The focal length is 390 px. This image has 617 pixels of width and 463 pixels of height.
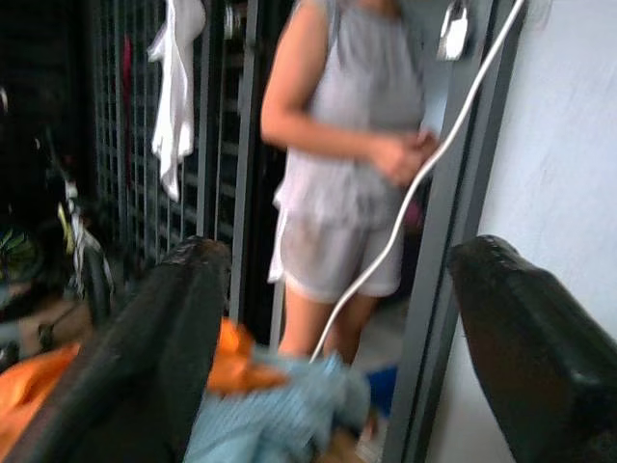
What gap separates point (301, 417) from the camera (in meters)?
0.265

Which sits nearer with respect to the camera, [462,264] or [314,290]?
[462,264]

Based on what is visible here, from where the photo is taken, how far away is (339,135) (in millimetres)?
737

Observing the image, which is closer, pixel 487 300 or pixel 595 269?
pixel 487 300

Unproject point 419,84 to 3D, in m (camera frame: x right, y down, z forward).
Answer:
(0.226, -0.289, 0.793)

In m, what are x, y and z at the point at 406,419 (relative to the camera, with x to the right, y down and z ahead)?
(0.184, 0.364, 0.734)

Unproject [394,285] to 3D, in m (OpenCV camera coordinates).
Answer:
(0.191, 0.130, 0.869)

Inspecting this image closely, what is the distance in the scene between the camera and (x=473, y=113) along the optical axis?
1.843ft

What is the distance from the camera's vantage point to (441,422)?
716 mm

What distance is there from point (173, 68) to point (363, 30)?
1.936 ft

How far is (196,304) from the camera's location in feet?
0.245

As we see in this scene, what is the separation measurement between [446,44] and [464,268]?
1.869ft

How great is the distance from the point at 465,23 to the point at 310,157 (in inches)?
13.78

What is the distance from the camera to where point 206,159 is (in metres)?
1.141

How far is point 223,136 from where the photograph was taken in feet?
3.682

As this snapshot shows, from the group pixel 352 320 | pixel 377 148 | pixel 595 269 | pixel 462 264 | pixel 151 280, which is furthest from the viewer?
pixel 352 320

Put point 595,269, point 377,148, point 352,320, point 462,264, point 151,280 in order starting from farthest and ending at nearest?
point 352,320 → point 377,148 → point 595,269 → point 462,264 → point 151,280

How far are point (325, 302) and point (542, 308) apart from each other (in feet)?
2.588

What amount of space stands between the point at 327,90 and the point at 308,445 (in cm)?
64.4

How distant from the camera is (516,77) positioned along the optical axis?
54.1 cm

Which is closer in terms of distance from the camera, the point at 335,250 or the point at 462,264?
the point at 462,264

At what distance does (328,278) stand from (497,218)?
359 millimetres

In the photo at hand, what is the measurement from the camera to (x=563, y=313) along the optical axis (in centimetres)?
6.6
